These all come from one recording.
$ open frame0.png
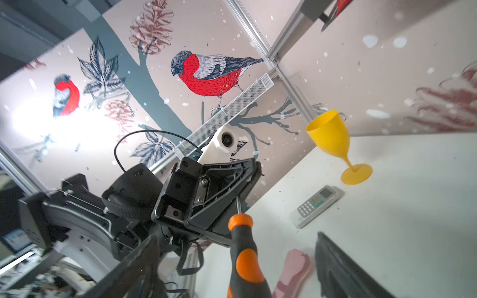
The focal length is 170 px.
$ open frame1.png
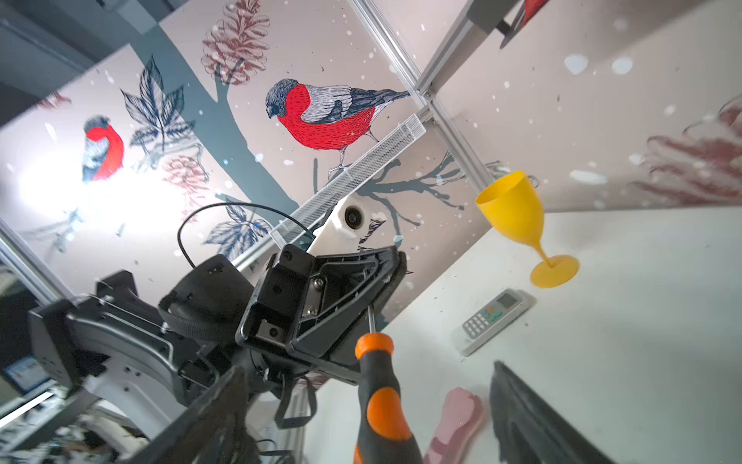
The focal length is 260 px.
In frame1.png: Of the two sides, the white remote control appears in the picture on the right.
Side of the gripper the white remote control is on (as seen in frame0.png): right
